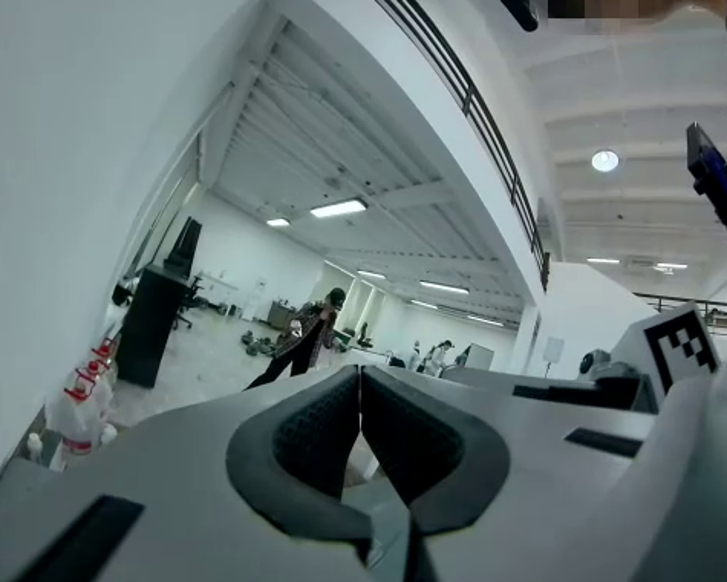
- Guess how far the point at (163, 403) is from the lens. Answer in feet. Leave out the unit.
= 5.1
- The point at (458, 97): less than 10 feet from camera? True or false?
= true
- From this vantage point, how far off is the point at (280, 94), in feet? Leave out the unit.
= 4.9
